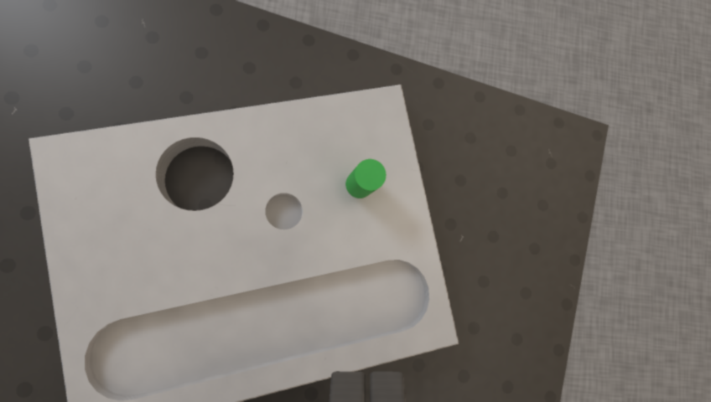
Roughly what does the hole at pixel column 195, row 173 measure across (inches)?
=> 1.1
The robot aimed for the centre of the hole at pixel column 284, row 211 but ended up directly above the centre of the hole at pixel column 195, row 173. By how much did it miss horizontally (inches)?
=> 1.4
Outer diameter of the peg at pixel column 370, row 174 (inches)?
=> 0.5
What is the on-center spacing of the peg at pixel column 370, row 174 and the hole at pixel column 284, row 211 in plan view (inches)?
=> 1.3
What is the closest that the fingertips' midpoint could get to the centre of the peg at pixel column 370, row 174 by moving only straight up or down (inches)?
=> 2.4
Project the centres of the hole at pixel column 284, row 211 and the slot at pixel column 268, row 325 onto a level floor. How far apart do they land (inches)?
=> 1.7
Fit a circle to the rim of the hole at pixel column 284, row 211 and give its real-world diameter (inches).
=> 0.6
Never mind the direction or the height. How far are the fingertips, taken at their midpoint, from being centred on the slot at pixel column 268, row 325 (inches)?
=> 1.0
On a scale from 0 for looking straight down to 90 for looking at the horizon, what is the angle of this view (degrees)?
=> 12
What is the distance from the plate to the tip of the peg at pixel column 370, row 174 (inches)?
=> 0.9
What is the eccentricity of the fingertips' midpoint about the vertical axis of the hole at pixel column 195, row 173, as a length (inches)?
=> 3.2
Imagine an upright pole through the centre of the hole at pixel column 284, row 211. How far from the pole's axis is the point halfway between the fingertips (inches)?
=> 2.1
